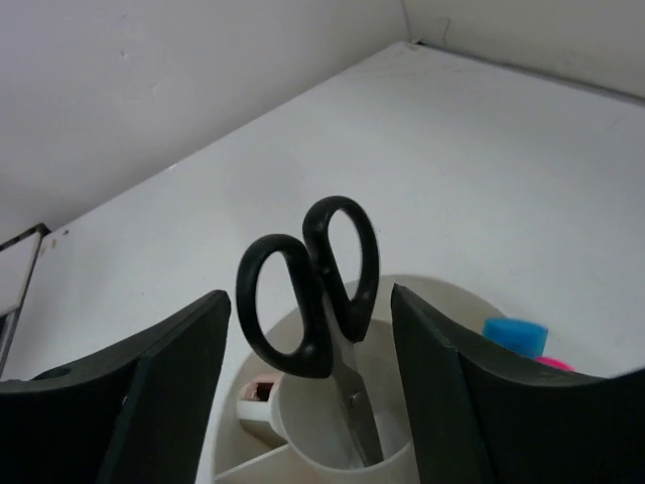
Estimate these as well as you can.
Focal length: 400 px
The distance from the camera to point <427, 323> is 10.2 cm.
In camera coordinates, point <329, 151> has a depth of 51.5 cm.
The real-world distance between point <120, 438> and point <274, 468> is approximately 12.2 cm.
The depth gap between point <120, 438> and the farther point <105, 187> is 61.3 cm.
